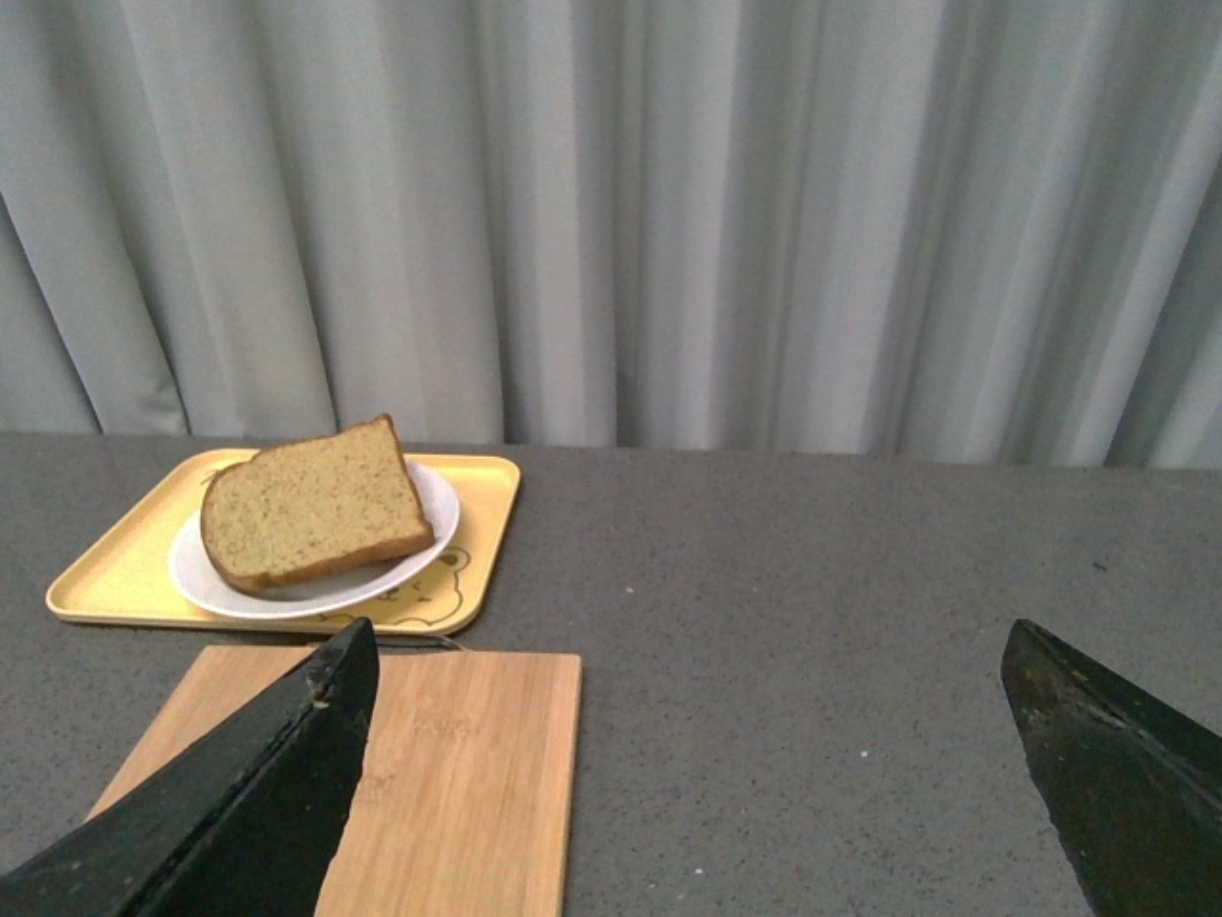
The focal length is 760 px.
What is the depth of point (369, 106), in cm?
57.4
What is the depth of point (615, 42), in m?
0.582
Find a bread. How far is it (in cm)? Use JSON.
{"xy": [319, 507], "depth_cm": 53.2}
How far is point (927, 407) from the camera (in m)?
0.728
